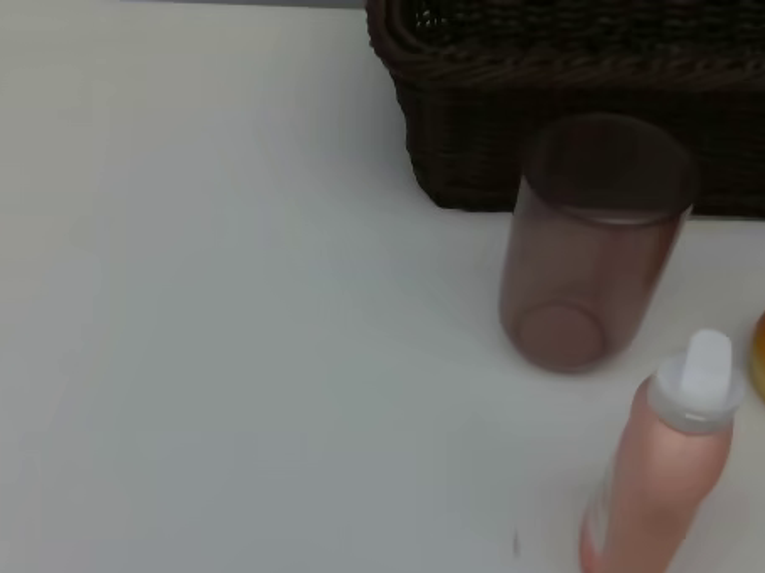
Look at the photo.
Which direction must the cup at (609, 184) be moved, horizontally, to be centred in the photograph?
left
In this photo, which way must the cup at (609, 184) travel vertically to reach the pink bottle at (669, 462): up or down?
down
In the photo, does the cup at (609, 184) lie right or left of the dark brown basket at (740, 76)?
left
